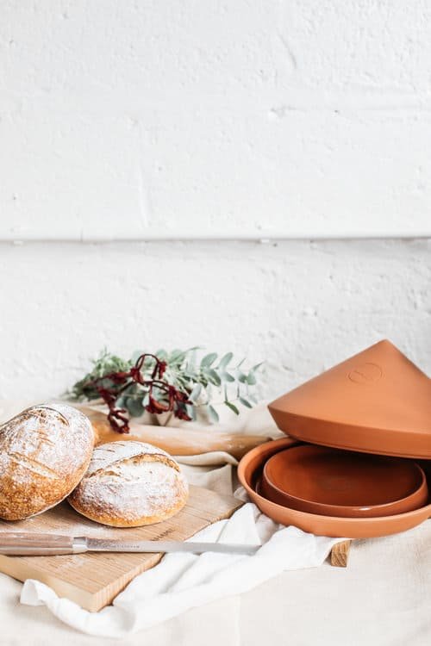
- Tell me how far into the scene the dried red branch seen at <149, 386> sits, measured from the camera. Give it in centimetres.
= 168
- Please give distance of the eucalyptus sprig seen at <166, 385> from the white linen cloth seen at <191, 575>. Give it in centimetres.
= 46
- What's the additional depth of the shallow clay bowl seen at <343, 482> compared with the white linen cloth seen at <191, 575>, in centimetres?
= 24
